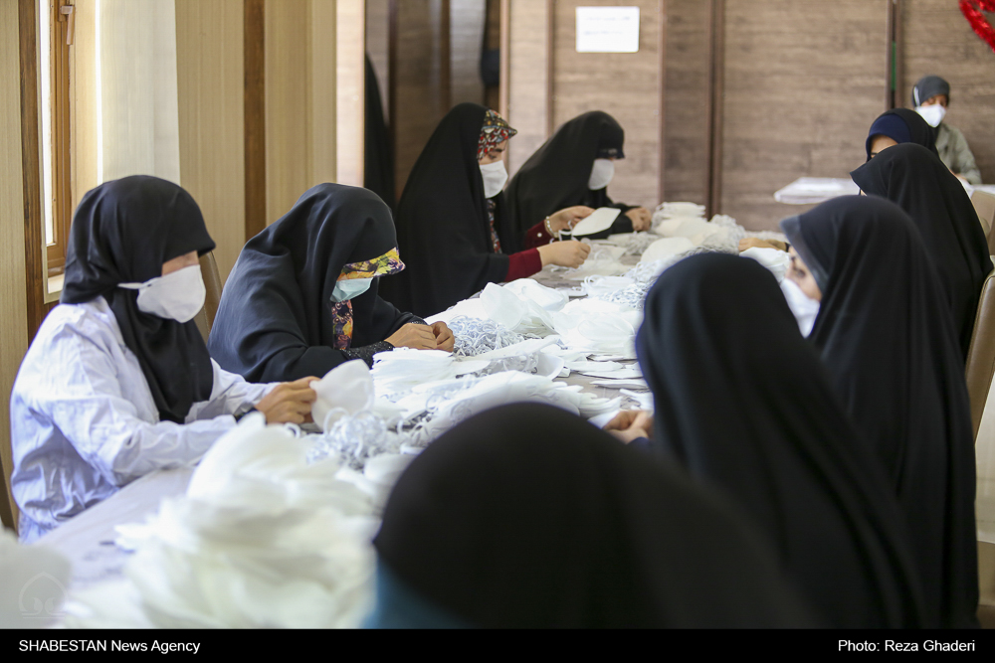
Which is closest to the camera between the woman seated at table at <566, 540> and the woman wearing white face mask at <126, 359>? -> woman seated at table
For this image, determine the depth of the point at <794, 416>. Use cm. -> 200
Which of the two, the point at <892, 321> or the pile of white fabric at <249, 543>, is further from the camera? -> point at <892, 321>
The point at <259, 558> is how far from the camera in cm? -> 173
